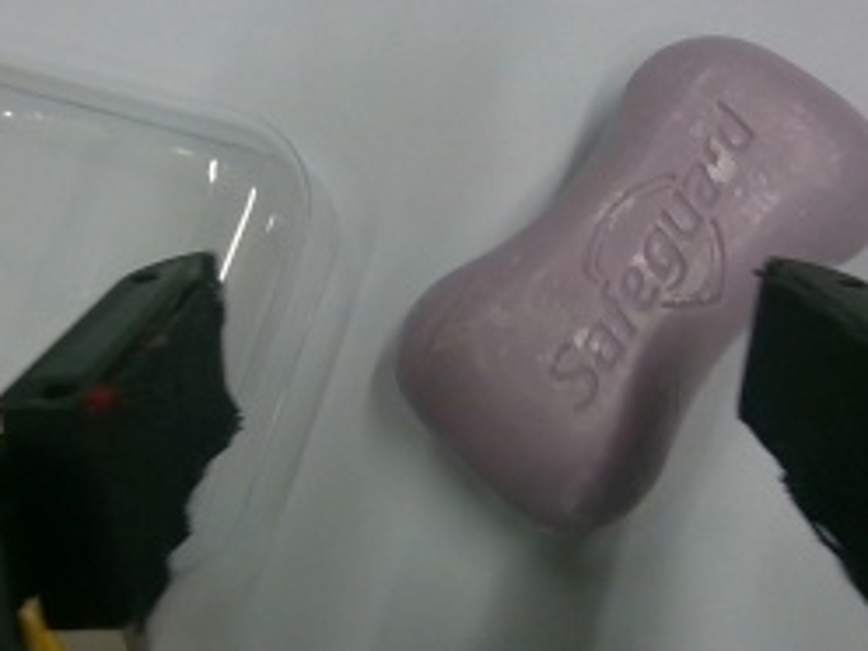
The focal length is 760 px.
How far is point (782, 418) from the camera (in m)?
0.090
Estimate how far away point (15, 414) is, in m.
0.066
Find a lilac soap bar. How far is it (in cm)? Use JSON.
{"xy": [561, 341], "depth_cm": 12.0}
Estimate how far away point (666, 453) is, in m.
0.125
